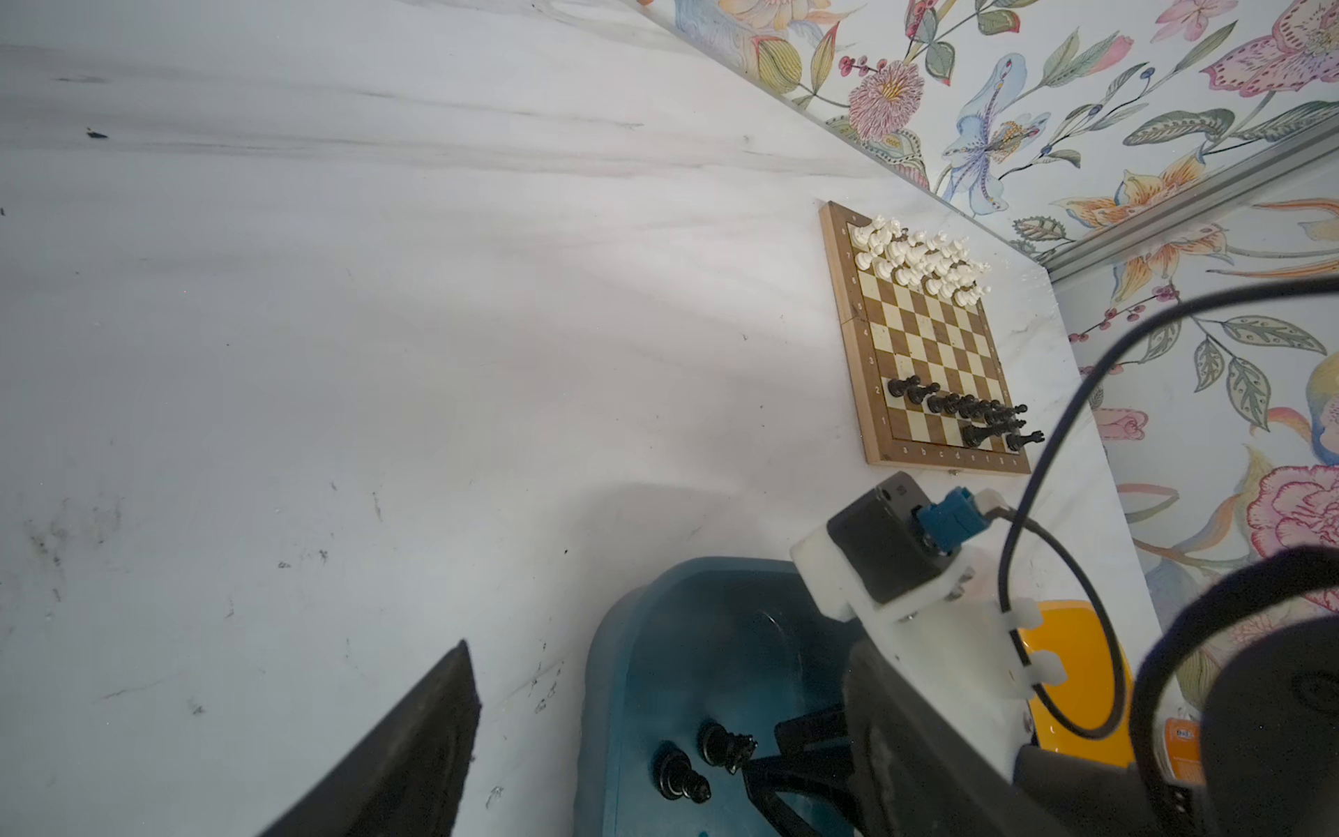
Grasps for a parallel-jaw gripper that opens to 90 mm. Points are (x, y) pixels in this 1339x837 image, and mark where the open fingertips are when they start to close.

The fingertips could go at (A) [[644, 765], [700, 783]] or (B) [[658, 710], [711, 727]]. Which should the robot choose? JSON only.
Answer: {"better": "A", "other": "misses"}

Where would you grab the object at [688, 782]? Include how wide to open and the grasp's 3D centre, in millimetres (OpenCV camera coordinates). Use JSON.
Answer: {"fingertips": [[673, 819], [676, 732]], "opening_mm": 34, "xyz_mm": [6, 171, 234]}

